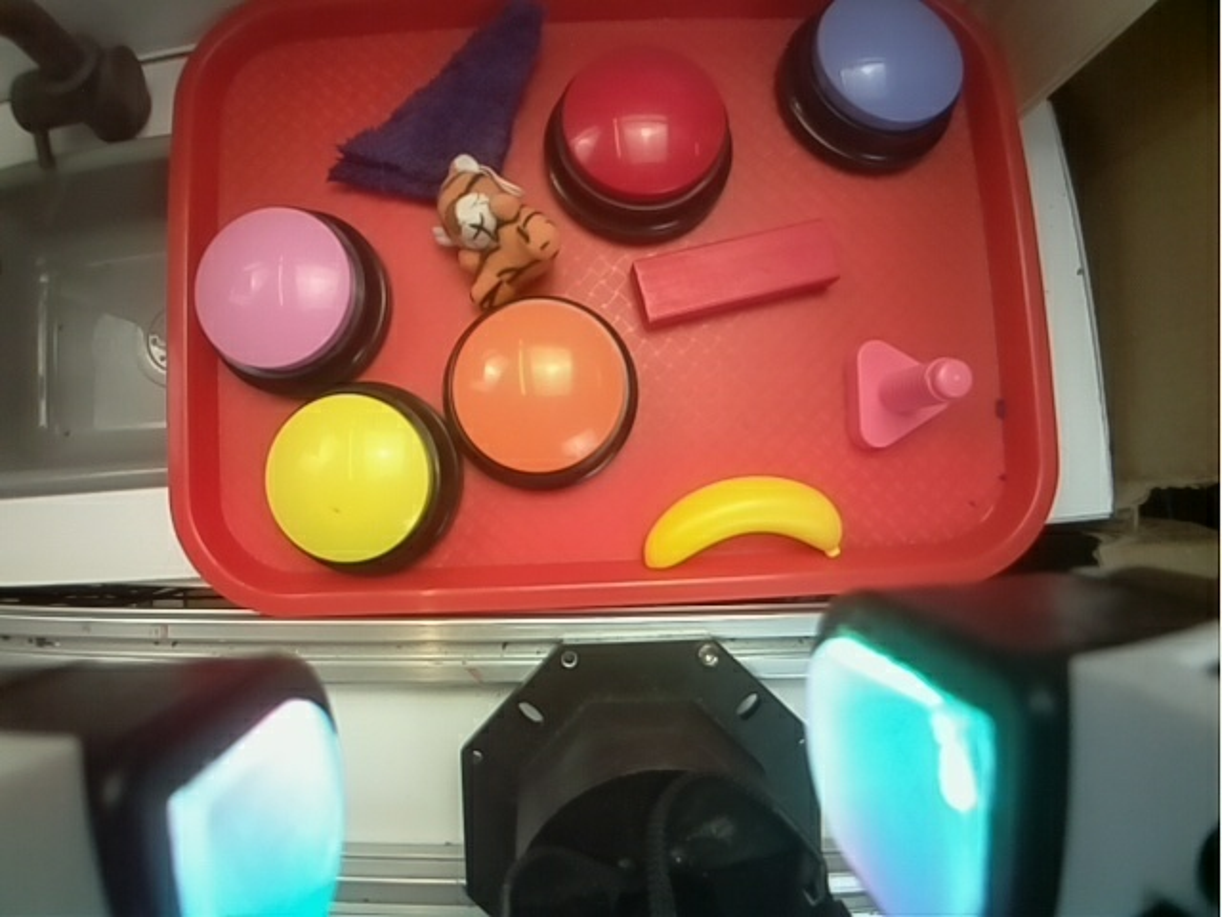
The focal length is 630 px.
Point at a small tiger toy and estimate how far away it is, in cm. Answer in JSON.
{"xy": [491, 232], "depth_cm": 26.1}
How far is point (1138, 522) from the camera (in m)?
0.288
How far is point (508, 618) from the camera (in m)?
0.276
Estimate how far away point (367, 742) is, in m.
0.284
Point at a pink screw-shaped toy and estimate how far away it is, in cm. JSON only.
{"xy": [900, 386], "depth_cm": 26.3}
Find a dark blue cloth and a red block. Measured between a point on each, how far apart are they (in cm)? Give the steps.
Dark blue cloth: pixel (459, 96), depth ≈ 27.8 cm
Red block: pixel (737, 272), depth ≈ 28.1 cm
Gap across the image ≈ 14.9 cm
Depth gap = 28.1 − 27.8 = 0.3 cm
Total distance = √(gap across the image² + depth gap²) = √(14.9² + 0.3²) = 14.9 cm
